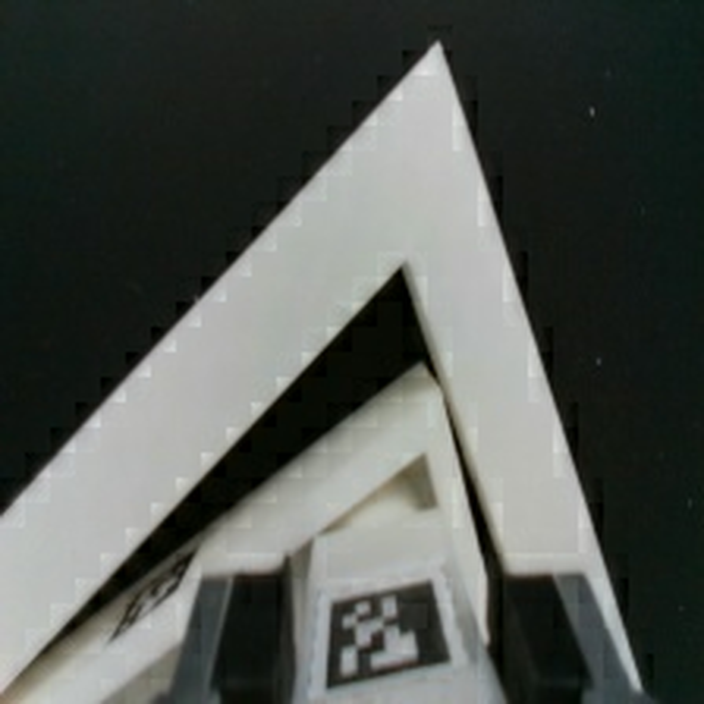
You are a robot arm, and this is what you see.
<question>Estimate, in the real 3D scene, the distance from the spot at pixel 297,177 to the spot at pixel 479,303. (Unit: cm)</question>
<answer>5.7 cm.</answer>
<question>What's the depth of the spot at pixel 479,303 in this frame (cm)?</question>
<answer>12.0 cm.</answer>
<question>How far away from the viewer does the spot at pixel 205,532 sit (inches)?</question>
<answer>5.9 in.</answer>
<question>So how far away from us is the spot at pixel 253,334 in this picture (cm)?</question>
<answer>11.9 cm.</answer>
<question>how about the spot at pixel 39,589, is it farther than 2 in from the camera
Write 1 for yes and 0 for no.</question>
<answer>1</answer>
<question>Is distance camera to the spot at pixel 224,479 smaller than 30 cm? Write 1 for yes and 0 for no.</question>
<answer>1</answer>
